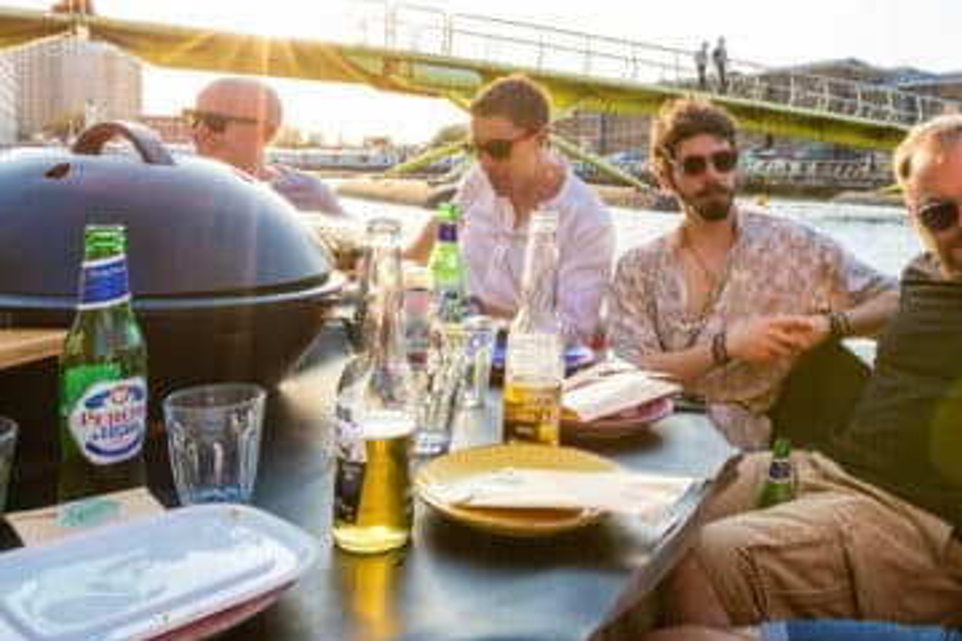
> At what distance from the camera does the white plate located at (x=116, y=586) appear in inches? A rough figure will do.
26
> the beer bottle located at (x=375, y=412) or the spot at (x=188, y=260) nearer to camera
beer bottle located at (x=375, y=412)
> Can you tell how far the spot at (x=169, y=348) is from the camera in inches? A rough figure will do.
37
